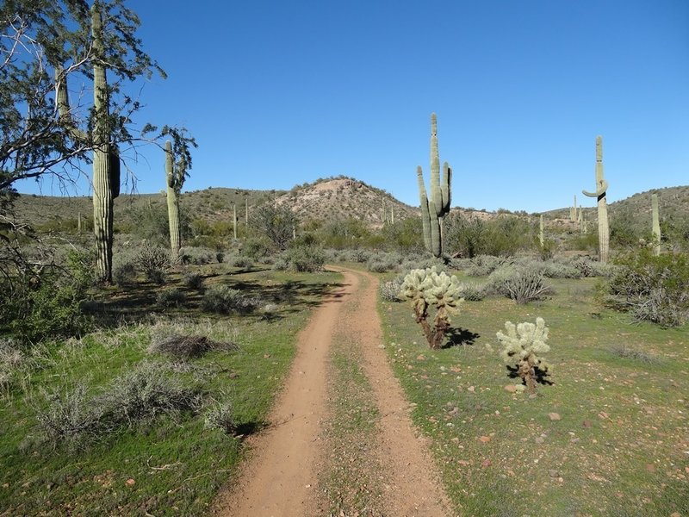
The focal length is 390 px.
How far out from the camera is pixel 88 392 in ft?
18.6

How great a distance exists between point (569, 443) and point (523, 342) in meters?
1.51

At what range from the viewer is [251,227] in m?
35.6

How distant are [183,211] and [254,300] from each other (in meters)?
29.0

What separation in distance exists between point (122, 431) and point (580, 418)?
576cm

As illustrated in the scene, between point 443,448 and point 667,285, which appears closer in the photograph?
point 443,448

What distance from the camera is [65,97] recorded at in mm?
10531

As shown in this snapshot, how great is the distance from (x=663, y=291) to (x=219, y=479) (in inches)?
429

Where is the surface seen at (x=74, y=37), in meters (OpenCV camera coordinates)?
(-5.49, -4.49, 7.92)

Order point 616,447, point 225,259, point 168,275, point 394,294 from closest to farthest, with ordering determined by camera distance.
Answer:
point 616,447 < point 394,294 < point 168,275 < point 225,259

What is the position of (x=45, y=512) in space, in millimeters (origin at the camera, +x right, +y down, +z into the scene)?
(-2641, 2238, 3439)

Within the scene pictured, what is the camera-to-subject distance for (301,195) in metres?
76.2

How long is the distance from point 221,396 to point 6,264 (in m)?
5.04

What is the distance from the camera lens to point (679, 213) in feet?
147

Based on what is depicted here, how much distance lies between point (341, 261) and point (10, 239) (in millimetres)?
23846

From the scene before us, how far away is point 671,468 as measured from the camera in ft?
13.1

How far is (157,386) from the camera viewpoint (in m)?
5.30

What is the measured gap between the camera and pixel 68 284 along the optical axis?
30.3 feet

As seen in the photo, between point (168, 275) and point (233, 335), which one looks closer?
point (233, 335)

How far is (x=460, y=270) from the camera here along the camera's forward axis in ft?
70.1

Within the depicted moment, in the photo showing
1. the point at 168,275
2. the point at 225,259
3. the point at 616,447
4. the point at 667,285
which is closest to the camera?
the point at 616,447

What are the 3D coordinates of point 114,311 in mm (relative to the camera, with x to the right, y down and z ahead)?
(-6422, 1482, 10906)

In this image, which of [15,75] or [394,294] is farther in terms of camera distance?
[394,294]
